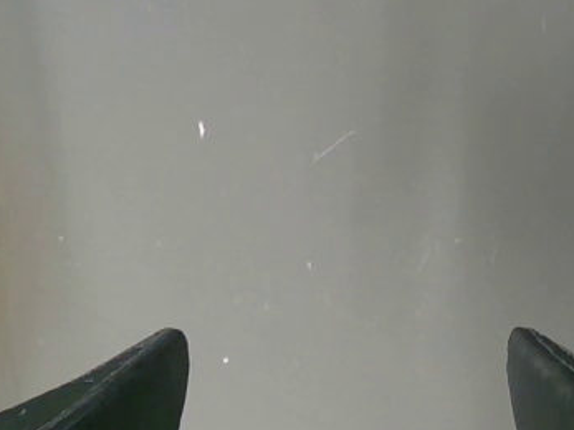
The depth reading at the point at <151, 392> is 12cm.
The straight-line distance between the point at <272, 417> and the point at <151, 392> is 18cm.
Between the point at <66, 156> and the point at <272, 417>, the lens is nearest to the point at <272, 417>.
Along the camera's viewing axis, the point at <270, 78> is 25cm out.
